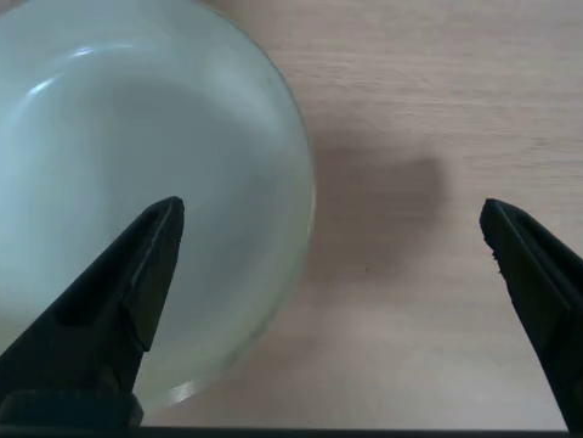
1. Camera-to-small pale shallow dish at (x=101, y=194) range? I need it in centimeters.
16.2 cm
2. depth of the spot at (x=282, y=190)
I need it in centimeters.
15.0 cm
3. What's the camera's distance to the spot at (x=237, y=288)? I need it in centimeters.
15.2 cm
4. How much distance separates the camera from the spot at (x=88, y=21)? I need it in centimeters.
15.0 cm
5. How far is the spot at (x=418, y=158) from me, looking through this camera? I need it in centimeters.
15.7 cm
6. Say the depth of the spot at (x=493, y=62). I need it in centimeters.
15.8 cm
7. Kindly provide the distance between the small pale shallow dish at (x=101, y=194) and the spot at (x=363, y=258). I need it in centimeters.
10.8 cm
